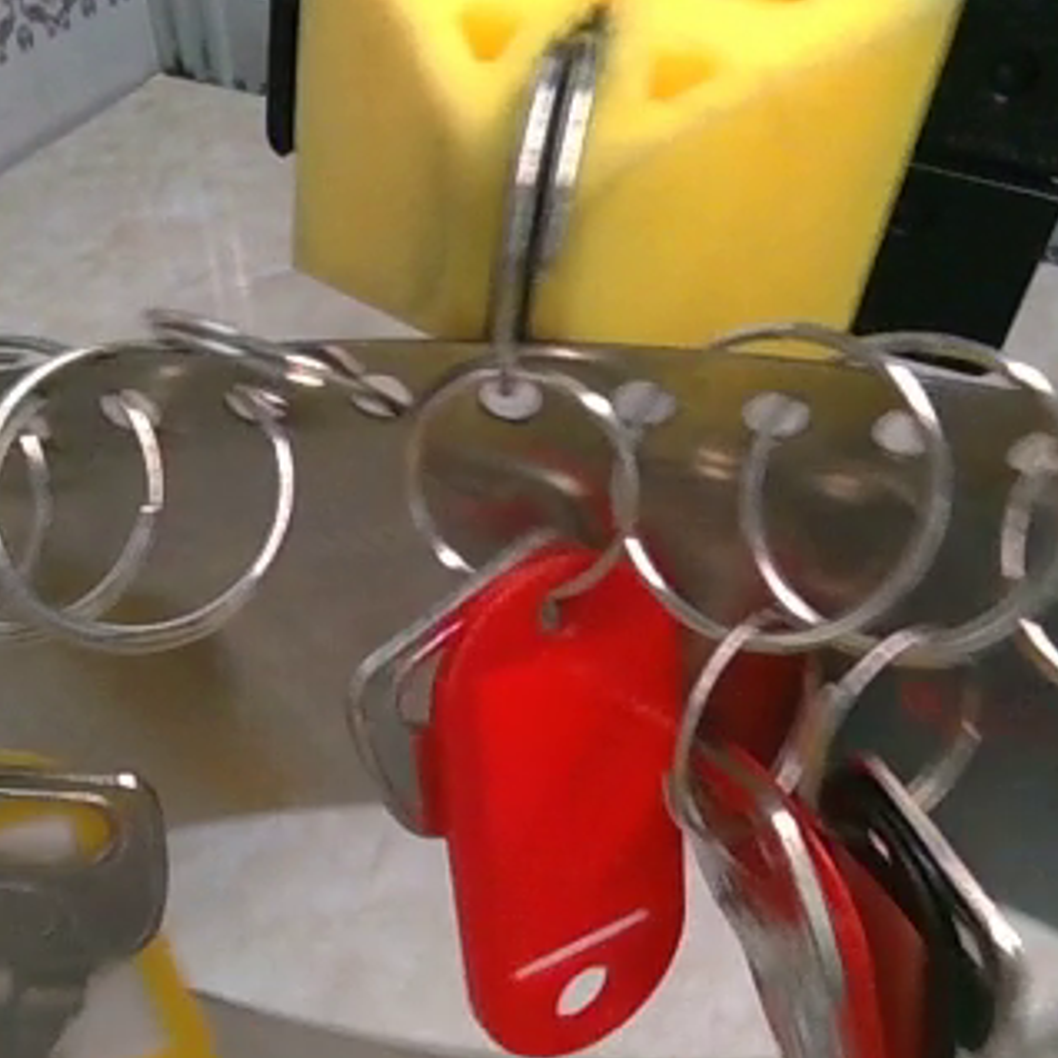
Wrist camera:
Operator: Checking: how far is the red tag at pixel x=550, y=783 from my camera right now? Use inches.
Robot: 4.2 in
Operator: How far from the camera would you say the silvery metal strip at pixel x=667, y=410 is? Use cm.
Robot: 9.3 cm
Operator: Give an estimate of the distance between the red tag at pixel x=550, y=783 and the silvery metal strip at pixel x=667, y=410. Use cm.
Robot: 3.2 cm
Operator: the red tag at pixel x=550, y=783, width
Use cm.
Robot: 2.0 cm
